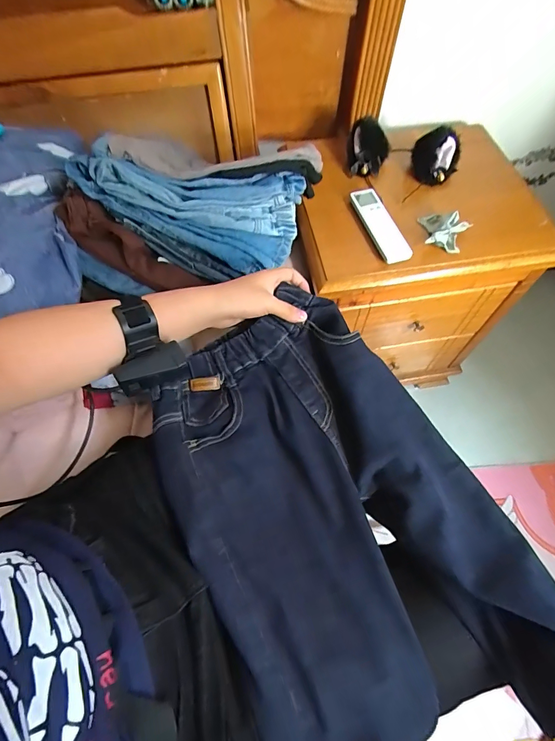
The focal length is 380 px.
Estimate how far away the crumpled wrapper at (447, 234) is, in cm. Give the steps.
Edge pixels: (418, 224), (471, 224)
Actual span parallel to the image plane ~ 9.3 cm
Apparent span = 471 - 418 = 53 px
Distance from the camera = focal length * actual span / apparent span = 380 * 9.3 / 53 = 66.7 cm
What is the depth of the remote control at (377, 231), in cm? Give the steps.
Edge pixels: (357, 190), (402, 262)
Actual span parallel to the image plane ~ 15.0 cm
Apparent span = sqrt((402 - 357)**2 + (262 - 190)**2) = 85 px
Distance from the camera = focal length * actual span / apparent span = 380 * 15.0 / 85 = 67.1 cm
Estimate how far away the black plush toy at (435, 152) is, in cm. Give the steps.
Edge pixels: (436, 127), (436, 185)
Actual span parallel to the image plane ~ 11.1 cm
Apparent span = 185 - 127 = 58 px
Distance from the camera = focal length * actual span / apparent span = 380 * 11.1 / 58 = 72.7 cm
